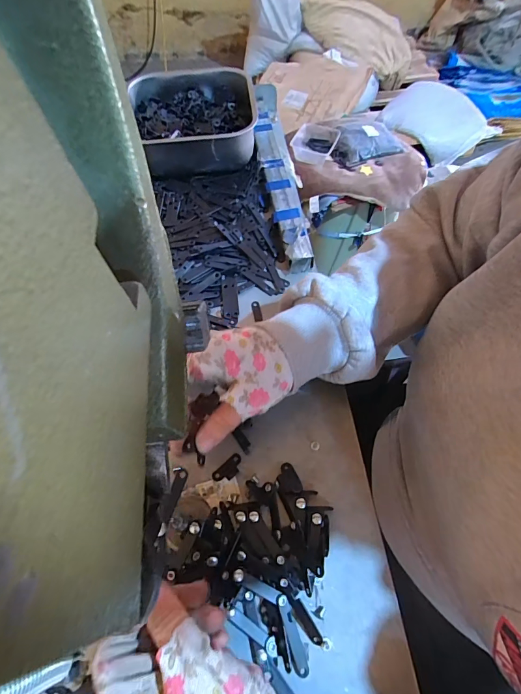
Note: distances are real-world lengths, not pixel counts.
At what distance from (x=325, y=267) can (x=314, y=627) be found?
3.275 feet

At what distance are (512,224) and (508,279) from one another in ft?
0.126

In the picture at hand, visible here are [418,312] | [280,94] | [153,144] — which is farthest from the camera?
[280,94]

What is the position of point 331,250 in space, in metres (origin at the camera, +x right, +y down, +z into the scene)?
(0.215, -0.288, 1.095)

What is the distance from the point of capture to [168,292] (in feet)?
0.482

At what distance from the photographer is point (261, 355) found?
0.265 metres

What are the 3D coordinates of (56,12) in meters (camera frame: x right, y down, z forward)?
(-0.055, -0.091, 0.104)

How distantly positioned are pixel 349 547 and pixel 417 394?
0.467ft

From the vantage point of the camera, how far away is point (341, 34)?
180.3cm

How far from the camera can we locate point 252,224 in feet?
1.516

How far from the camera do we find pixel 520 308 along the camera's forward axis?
23.4 cm

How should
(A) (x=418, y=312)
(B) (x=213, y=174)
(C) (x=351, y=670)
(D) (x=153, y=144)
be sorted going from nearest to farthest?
1. (C) (x=351, y=670)
2. (A) (x=418, y=312)
3. (D) (x=153, y=144)
4. (B) (x=213, y=174)

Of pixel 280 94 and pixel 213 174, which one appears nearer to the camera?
pixel 213 174

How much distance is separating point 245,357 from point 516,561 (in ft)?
0.728

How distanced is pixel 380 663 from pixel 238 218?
1.502ft

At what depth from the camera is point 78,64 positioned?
0.362 feet

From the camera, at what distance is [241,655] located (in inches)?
10.10

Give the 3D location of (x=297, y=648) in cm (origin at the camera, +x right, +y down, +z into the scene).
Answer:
(2.7, 21.6, 25.8)

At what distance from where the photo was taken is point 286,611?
263 millimetres

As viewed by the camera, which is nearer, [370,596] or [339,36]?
[370,596]

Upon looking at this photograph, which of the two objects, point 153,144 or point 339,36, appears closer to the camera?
point 153,144

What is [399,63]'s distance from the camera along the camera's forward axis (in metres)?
1.838

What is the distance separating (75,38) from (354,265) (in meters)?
0.257
